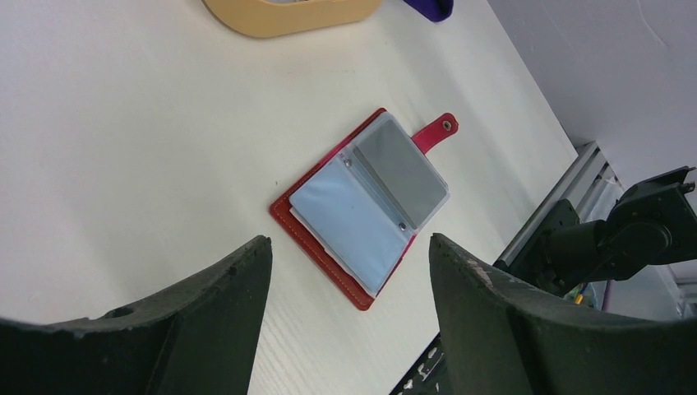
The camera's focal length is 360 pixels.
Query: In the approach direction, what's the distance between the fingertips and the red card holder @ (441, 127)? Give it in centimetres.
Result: 18.3
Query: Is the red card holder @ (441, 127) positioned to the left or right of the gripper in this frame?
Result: right
